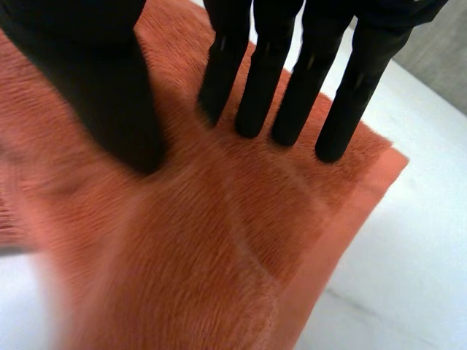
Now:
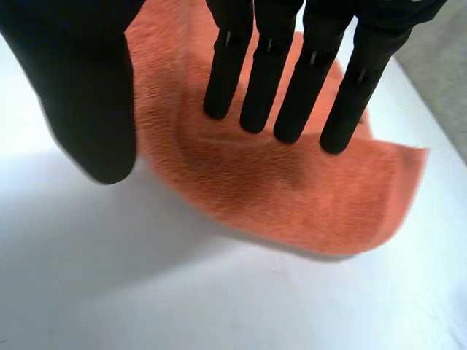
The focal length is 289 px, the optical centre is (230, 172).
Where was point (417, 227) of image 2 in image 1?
out of view
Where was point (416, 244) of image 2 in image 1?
out of view
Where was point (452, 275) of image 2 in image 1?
out of view
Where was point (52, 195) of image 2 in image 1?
out of view
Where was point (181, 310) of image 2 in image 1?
out of view
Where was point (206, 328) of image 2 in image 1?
out of view
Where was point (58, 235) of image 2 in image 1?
out of view
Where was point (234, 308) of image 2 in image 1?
out of view
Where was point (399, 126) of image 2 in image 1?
[445, 151]
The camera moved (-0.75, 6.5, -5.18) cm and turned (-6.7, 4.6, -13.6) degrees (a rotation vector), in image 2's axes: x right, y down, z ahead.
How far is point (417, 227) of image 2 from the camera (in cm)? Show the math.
Same point in image 1: out of view, so can't triangulate
Depth ≈ 30.5 cm
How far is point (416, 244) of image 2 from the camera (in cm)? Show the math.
Same point in image 1: out of view, so can't triangulate
Depth ≈ 28.6 cm
